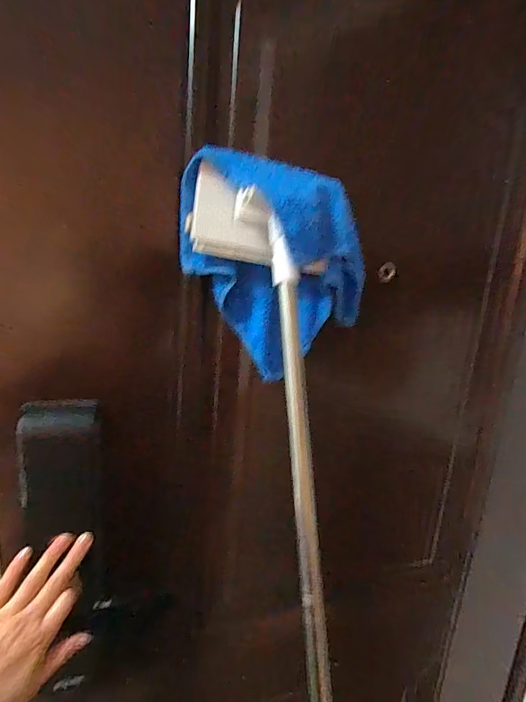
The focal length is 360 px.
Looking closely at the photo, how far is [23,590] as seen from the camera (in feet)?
1.17

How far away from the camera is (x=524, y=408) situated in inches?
30.60

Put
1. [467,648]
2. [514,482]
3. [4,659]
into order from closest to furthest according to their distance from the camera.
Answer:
[4,659], [514,482], [467,648]

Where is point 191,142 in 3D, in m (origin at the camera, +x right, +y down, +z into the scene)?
(-0.074, -0.215, 0.374)

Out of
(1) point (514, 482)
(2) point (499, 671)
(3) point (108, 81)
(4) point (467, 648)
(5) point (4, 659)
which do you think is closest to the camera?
(5) point (4, 659)

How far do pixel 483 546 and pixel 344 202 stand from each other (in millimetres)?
920

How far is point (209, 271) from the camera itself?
395mm

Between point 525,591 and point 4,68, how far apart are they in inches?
47.09

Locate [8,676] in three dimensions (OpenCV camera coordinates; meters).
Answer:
(-0.225, 0.287, 0.319)

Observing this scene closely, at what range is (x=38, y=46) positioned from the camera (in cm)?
34.9

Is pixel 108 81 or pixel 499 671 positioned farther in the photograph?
pixel 499 671

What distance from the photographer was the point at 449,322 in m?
0.67

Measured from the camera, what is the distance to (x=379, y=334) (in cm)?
79.6

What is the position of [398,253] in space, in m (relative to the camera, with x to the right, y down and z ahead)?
(0.260, -0.187, 0.694)

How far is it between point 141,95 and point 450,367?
25.81 inches

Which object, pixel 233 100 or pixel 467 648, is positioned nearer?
pixel 233 100

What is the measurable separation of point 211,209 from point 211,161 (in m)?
0.05

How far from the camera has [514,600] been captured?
79.7 centimetres

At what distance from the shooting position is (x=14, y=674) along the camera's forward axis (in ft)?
1.06

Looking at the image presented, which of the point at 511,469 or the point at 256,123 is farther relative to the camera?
the point at 511,469

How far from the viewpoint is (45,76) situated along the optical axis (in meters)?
0.37

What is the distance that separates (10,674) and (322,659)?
278 millimetres

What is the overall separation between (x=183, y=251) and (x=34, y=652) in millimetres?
410
